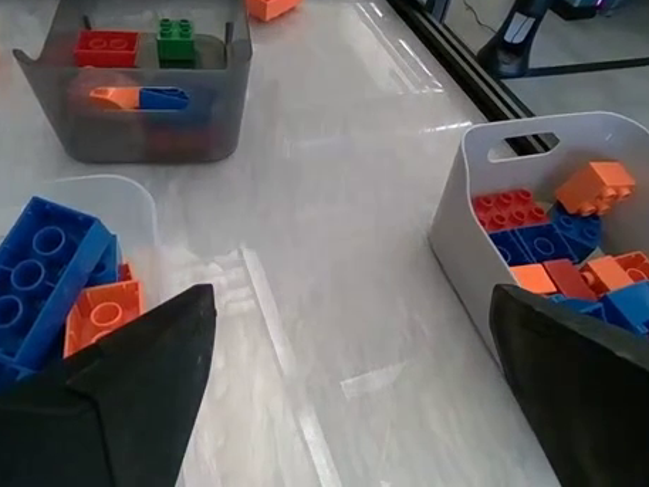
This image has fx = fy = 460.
Along the approach direction, how far is the red block @ [108, 47] past the fingertips?
299 millimeters
How far to the left or right of where the gripper is pointing is the blue block @ [13, 311]?
129 millimeters to the left
I need to line up with the red block @ [108, 47]. How far sideways?
170 millimeters to the left
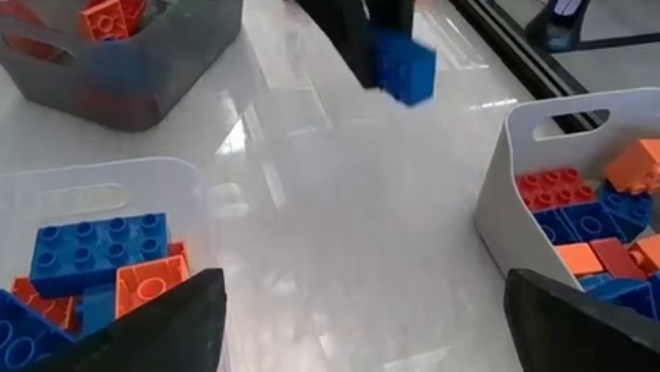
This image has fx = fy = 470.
Along the approach direction, how far is the orange block @ [649, 165] past the fingertips?
189 millimeters
How far to the left or right of where the gripper is pointing is the orange block @ [649, 165]?
197 millimeters to the right
I need to line up with the small blue block @ [629, 208]. How far sideways?
195 millimeters to the right
